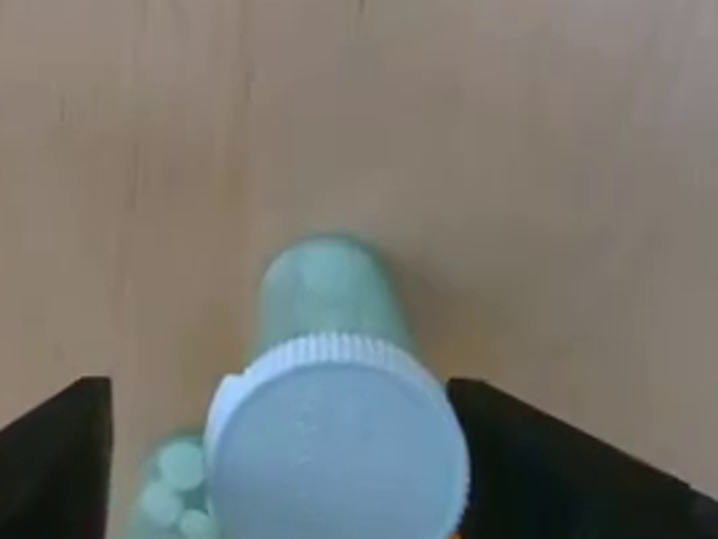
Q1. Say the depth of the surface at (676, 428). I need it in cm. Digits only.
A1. 15.8

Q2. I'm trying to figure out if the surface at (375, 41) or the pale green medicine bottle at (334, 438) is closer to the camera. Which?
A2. pale green medicine bottle at (334, 438)

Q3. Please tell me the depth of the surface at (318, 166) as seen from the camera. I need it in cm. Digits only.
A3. 14.3

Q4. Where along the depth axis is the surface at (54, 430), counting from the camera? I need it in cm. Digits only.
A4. 8.3

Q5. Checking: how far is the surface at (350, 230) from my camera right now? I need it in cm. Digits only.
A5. 14.6

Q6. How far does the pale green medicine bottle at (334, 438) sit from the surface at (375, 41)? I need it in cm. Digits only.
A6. 7.8

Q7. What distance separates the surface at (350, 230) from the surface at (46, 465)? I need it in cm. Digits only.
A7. 7.9

